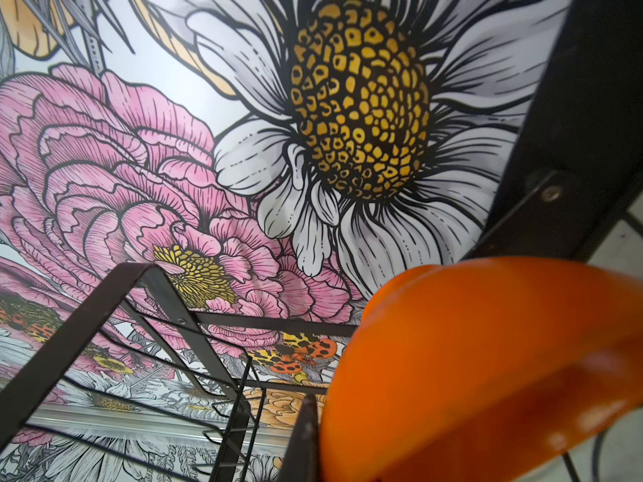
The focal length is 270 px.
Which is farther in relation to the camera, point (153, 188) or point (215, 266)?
point (215, 266)

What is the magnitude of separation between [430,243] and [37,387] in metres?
0.23

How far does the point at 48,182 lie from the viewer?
226 millimetres

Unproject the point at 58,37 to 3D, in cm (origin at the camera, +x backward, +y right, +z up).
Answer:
(-15.7, -14.3, 10.4)

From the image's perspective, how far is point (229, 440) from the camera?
0.24 m

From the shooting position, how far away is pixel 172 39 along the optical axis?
15.0 cm

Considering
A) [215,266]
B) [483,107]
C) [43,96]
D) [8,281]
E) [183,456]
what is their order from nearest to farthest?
[483,107], [43,96], [215,266], [8,281], [183,456]

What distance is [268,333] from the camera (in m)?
0.33

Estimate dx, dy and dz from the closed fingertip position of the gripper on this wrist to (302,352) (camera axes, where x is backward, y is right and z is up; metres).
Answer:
(-0.263, -0.025, -0.085)

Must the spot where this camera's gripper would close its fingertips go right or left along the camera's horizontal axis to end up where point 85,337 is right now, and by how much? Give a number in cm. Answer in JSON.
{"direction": "left", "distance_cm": 9.9}

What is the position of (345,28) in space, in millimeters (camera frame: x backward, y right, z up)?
(-136, 12, 96)

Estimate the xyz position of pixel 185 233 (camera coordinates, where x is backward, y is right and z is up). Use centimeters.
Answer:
(-24.0, -11.9, 0.5)

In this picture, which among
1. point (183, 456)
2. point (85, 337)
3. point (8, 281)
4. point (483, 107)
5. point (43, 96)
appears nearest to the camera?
point (85, 337)

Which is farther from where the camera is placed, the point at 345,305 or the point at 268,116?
the point at 345,305

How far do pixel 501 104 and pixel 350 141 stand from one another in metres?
0.08

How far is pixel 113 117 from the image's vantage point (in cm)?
18.2

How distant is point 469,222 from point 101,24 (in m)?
0.24

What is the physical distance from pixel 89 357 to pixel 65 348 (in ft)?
1.59

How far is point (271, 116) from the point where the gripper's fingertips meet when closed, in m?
0.15

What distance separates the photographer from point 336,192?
19.4cm

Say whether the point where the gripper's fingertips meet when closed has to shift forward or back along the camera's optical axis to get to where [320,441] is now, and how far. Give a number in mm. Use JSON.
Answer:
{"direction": "back", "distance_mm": 23}

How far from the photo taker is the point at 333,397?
0.07 metres

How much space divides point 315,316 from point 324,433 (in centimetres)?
23.0

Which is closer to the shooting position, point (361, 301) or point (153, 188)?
point (153, 188)

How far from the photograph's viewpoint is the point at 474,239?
202 millimetres

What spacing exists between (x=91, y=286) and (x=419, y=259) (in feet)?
1.20

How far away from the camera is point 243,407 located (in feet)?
0.87
